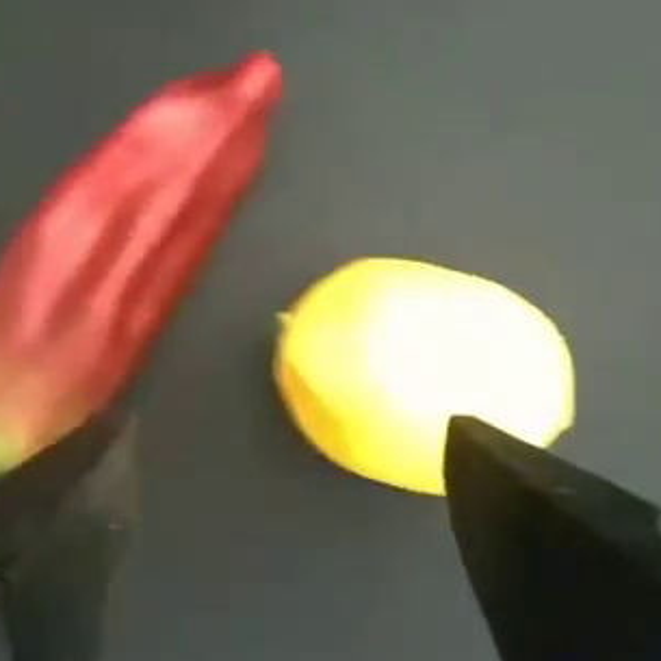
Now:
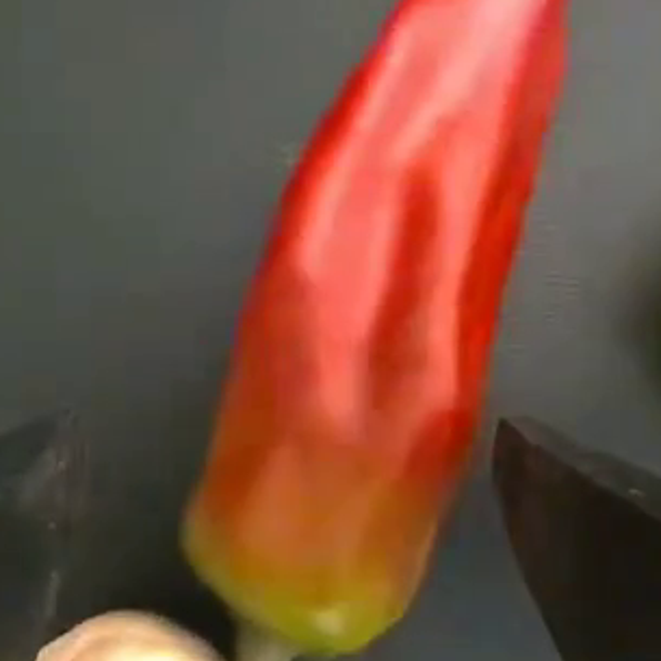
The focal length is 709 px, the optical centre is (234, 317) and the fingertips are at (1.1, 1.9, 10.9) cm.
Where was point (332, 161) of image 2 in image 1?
[77, 181]
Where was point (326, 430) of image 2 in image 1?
[22, 332]
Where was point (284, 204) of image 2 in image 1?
[42, 198]
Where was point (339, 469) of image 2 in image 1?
[22, 357]
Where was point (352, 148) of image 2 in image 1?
[91, 177]
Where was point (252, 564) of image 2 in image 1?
out of view
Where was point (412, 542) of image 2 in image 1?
[57, 424]
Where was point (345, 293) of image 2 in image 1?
[60, 257]
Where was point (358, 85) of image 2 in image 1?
[104, 142]
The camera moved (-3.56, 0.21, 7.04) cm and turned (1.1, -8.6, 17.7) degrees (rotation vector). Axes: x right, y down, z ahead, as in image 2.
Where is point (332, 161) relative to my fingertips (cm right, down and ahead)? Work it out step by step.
In image 1: (77, 181)
Lens distortion: small
Corrected for the turn = (77, 181) rotated by (-1.1, 8.6, -17.7) degrees = (154, 235)
Shift in x = 154 - 332 = -178 px
Pixels from centre = 154 - 234 = -80 px
Depth = (focal length * move right - pixels from centre * move ahead) / shift = (709 * (-3.56) - (-80) * 7.04) / (-178) = (-2524.04 - (-563.2)) / (-178) = -1960.84 / (-178) = 11.0 cm
Right of the camera = (x - centre x) * depth / focal length = (332 - 234) * 11.0 / 709 = 1.5 cm
Down from the camera = (y - centre y) * depth / focal length = (161 - 317) * 11.0 / 709 = -2.4 cm
Offset = (right, down, depth) - fingertips = (1.5, -2.4, 11.0) - (1.1, 1.9, 10.9) = (0.4, -4.3, 0.1) cm
If I closed now, would that point be between the fingertips? no
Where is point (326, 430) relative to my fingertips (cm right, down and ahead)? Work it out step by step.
In image 1: (22, 332)
Lens distortion: small
Corrected for the turn = (22, 332) rotated by (-1.1, 8.6, -17.7) degrees = (148, 391)
Shift in x = 148 - 326 = -178 px
Pixels from centre = 148 - 234 = -86 px
Depth = (focal length * move right - pixels from centre * move ahead) / shift = (709 * (-3.56) - (-86) * 7.04) / (-178) = (-2524.04 - (-605.44)) / (-178) = -1918.6 / (-178) = 10.8 cm
Right of the camera = (x - centre x) * depth / focal length = (326 - 234) * 10.8 / 709 = 1.4 cm
Down from the camera = (y - centre y) * depth / focal length = (430 - 317) * 10.8 / 709 = 1.7 cm
Offset = (right, down, depth) - fingertips = (1.4, 1.7, 10.8) - (1.1, 1.9, 10.9) = (0.3, -0.2, -0.1) cm
If I closed now, would that point be between the fingertips? yes
